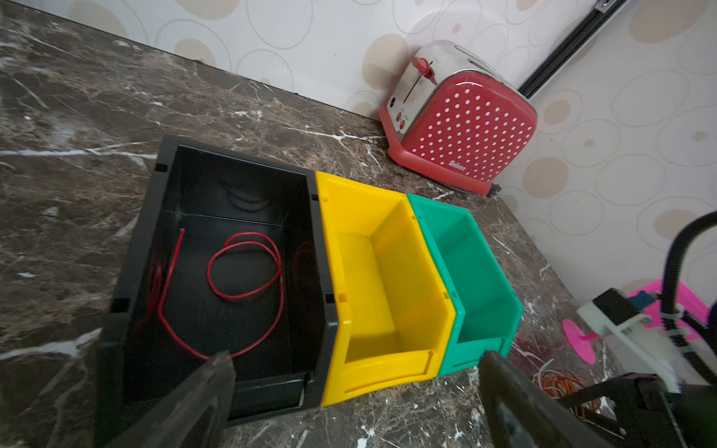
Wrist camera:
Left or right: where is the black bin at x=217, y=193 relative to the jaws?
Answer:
Should be left.
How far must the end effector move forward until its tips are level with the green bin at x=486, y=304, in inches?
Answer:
7.2 in from the fingertips.
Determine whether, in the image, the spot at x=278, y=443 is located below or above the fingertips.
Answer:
The spot at x=278, y=443 appears below the fingertips in the image.
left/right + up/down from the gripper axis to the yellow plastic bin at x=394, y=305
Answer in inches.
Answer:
Move 1.8 in right and 4.8 in down.
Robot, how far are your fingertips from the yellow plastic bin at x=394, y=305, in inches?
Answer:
I'd put it at 8.0 in.
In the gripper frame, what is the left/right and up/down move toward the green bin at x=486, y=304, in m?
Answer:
Shift 0.169 m right and 0.145 m down.
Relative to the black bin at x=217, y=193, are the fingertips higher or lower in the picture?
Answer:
The fingertips are lower in the picture.
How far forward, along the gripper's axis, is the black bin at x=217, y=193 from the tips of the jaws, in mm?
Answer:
Looks like 153 mm.
